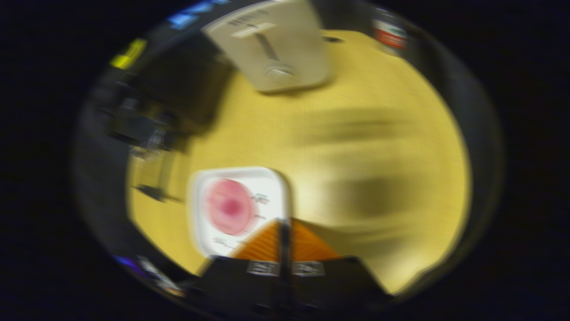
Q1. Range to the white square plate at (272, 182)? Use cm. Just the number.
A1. 16.3

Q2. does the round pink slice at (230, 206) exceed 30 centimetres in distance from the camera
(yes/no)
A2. no

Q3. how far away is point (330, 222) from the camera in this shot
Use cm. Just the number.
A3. 13.3

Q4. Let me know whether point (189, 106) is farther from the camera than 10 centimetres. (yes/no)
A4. yes

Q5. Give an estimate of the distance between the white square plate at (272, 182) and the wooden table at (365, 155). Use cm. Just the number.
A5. 11.2

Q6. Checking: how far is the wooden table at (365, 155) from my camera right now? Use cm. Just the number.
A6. 14.5

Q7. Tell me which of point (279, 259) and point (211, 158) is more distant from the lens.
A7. point (211, 158)

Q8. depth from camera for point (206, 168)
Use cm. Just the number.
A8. 20.4

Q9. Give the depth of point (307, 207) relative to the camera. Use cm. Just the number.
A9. 14.6

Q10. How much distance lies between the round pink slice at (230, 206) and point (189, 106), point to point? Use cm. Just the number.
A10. 18.5

